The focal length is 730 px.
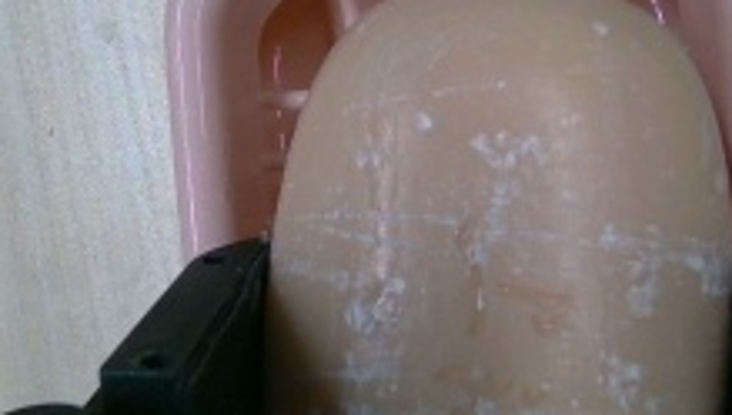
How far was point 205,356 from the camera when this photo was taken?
0.229 ft

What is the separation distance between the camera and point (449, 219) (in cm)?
7.3

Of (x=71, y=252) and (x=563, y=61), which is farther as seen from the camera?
(x=71, y=252)

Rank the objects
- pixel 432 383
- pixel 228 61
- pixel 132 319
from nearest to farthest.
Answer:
1. pixel 432 383
2. pixel 228 61
3. pixel 132 319

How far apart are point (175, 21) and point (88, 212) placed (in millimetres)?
53

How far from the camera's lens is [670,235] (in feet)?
0.242

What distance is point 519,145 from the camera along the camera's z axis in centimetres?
7.3

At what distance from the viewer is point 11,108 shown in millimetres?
143

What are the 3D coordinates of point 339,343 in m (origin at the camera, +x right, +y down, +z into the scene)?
(-0.003, 0.014, 0.075)

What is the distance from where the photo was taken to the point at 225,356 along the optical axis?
2.92 inches

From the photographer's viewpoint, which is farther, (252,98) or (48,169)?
(48,169)

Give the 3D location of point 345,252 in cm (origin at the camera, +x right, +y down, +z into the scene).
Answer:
(-0.2, 0.5, 7.6)

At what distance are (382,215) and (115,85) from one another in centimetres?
8.5

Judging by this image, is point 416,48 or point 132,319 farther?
point 132,319

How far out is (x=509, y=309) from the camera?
0.071 meters

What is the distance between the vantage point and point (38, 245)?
5.63 inches

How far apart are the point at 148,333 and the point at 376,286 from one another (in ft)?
0.075

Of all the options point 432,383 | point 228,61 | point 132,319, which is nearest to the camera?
point 432,383

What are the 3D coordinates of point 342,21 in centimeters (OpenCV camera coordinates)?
(-0.3, -2.7, 10.8)

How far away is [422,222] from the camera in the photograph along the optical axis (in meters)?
0.074

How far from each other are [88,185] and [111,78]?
0.068 ft

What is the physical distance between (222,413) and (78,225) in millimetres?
81
